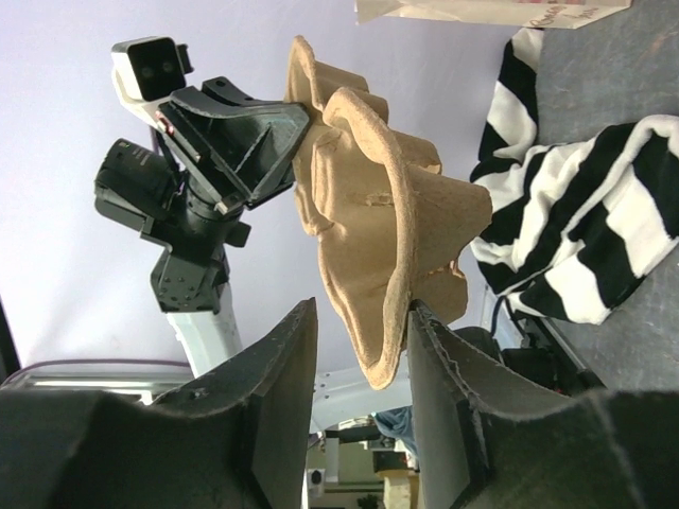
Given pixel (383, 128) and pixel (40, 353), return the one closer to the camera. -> pixel (383, 128)
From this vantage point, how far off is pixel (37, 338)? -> 91.5 cm
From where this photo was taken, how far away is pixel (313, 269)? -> 85.2 cm
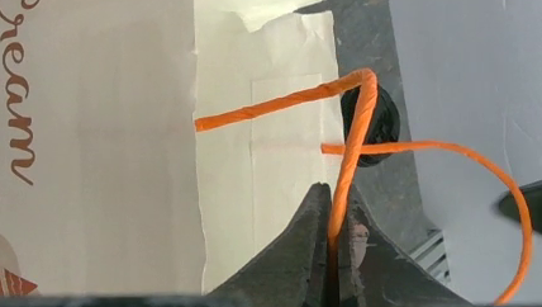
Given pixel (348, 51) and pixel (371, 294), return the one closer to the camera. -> pixel (371, 294)
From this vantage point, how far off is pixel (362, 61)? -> 75.9 cm
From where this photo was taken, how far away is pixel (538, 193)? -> 26.8 cm
